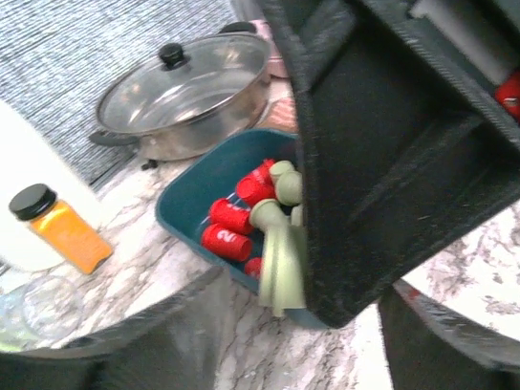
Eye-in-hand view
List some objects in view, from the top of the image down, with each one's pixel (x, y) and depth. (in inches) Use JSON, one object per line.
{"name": "steel pot with lid", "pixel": [180, 103], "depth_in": 24.9}
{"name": "white paper towel roll", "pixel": [28, 159], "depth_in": 15.8}
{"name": "light green plastic cup", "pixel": [280, 167], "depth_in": 16.1}
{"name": "red plastic cup", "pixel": [261, 173], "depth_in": 16.9}
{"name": "red plastic cup", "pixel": [250, 190], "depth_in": 15.5}
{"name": "teal plastic bin", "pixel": [183, 207], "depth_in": 16.3}
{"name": "red plastic cup", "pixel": [223, 212], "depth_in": 15.7}
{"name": "light green plastic cup", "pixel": [265, 214], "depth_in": 15.1}
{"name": "orange spice bottle", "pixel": [51, 218], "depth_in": 14.9}
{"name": "red plastic cup", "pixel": [219, 240], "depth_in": 14.8}
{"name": "red plastic cup", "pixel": [253, 267], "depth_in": 13.7}
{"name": "clear glass", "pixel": [44, 311], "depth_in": 16.1}

